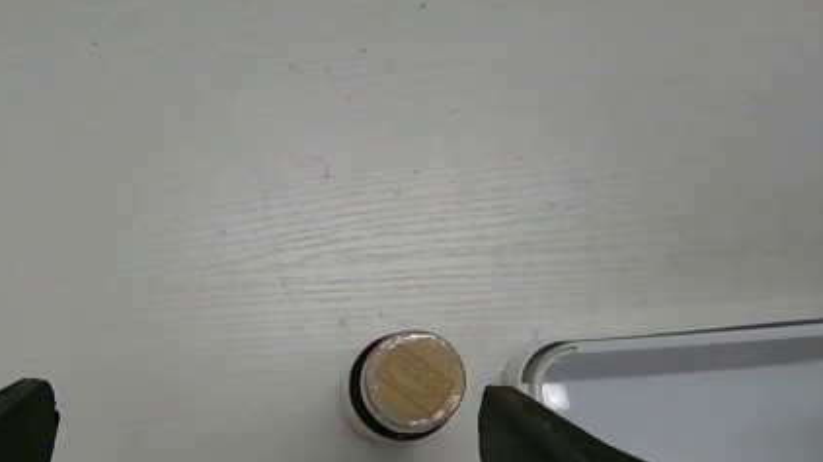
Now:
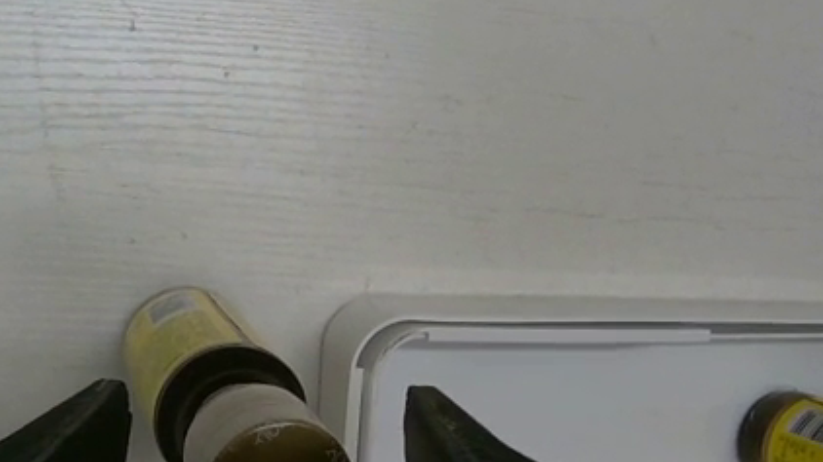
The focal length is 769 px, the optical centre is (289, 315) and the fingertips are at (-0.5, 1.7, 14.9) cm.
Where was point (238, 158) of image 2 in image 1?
[414, 251]
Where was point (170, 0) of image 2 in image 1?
[351, 153]
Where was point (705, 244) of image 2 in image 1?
out of view
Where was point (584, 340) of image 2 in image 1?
[726, 341]
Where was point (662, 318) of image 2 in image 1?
[808, 318]
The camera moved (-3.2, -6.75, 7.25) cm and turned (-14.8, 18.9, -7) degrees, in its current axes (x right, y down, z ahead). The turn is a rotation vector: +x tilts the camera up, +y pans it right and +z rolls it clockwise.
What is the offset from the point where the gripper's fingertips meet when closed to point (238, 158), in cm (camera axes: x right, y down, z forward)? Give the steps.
In image 1: (414, 251)
Lens distortion: small
Without the rotation = (414, 251) rotated by (14.8, -18.9, 7) degrees = (177, 42)
Parallax in y = 42 - 158 = -116 px
Pixels from centre = 42 - 315 = -273 px
Depth = (focal length · move down - pixels from centre · move ahead) / parallax = (769 · (-6.75) - (-273) · 7.25) / (-116) = (-5190.75 - (-1979.25)) / (-116) = -3211.5 / (-116) = 27.7 cm
Right of the camera = (x - centre x) · depth / focal length = (238 - 289) · 27.7 / 769 = -1.8 cm
Down from the camera = (y - centre y) · depth / focal length = (158 - 315) · 27.7 / 769 = -5.7 cm
Offset = (right, down, depth) - fingertips = (-1.8, -5.7, 27.7) - (-0.5, 1.7, 14.9) = (-1.3, -7.4, 12.8) cm
Between the fingers? no
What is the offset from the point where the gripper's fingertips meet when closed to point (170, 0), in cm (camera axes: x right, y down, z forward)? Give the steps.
In image 1: (351, 153)
Lens distortion: small
Without the rotation = (351, 153) rotated by (14.8, -18.9, 7) degrees = (121, -87)
Parallax in y = -87 - 0 = -87 px
Pixels from centre = -87 - 315 = -402 px
Depth = (focal length · move down - pixels from centre · move ahead) / parallax = (769 · (-6.75) - (-402) · 7.25) / (-87) = (-5190.75 - (-2914.5)) / (-87) = -2276.25 / (-87) = 26.2 cm
Right of the camera = (x - centre x) · depth / focal length = (170 - 289) · 26.2 / 769 = -4.1 cm
Down from the camera = (y - centre y) · depth / focal length = (0 - 315) · 26.2 / 769 = -10.7 cm
Offset = (right, down, depth) - fingertips = (-4.1, -10.7, 26.2) - (-0.5, 1.7, 14.9) = (-3.6, -12.4, 11.3) cm
Between the fingers? no
